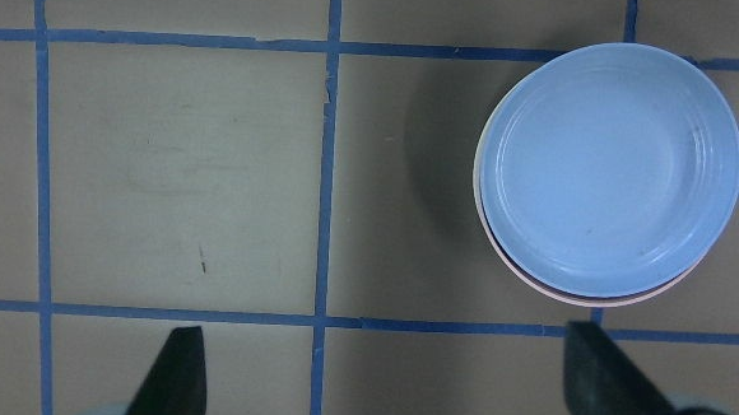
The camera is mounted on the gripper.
**Question:** Which direction and how far sideways to align the fingertips with the blue plate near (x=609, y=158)? Tell me briefly.
**Answer:** About 21.4 centimeters to the right, I think.

**Question:** Distance from the jaw tips to the blue plate along the approach axis? Tell me briefly.
**Answer:** Something like 33.5 centimeters.

